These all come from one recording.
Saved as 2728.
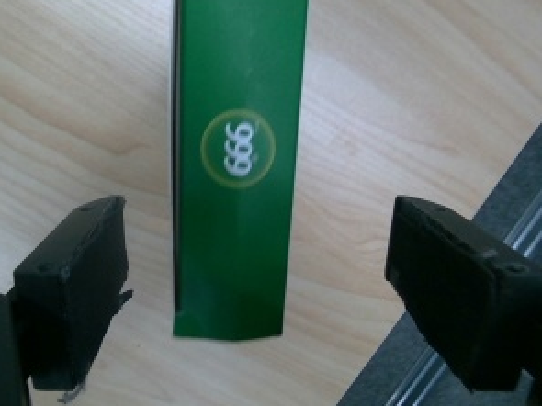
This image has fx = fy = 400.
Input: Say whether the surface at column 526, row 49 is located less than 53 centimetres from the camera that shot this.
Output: yes
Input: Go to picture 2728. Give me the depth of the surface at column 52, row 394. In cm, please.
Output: 23.4 centimetres
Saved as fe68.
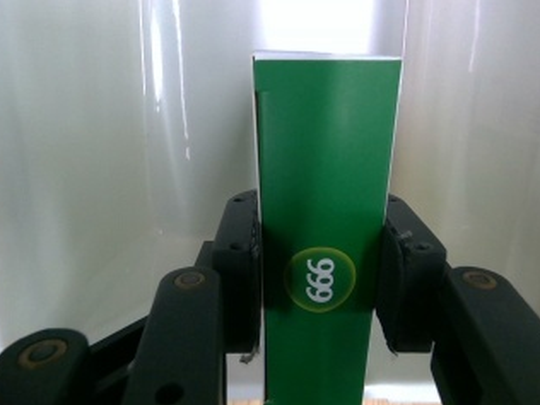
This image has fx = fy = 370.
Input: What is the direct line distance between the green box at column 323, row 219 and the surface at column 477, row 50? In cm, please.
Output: 18.3 centimetres
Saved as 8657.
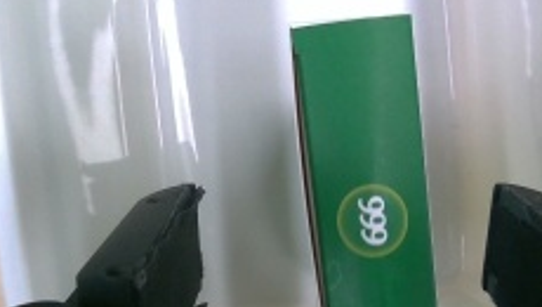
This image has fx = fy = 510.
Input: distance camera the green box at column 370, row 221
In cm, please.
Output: 11.5 centimetres
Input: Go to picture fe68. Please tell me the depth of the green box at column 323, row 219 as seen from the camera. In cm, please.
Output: 8.3 centimetres
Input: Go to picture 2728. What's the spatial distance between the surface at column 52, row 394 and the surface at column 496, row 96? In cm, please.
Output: 32.9 centimetres
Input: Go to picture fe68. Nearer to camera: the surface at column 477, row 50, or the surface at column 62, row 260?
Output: the surface at column 62, row 260
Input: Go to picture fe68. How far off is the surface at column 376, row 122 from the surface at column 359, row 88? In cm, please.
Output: 0.8 centimetres
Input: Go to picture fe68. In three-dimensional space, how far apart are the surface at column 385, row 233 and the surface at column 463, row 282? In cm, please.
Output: 2.1 centimetres
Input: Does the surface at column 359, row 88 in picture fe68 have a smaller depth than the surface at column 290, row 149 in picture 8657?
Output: yes
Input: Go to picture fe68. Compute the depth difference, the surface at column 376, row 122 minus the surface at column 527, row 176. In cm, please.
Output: -14.7 centimetres
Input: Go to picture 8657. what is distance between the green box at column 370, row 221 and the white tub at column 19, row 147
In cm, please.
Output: 9.8 centimetres
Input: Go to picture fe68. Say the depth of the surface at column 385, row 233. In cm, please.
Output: 8.5 centimetres
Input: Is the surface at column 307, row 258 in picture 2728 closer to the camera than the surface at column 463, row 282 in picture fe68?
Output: no
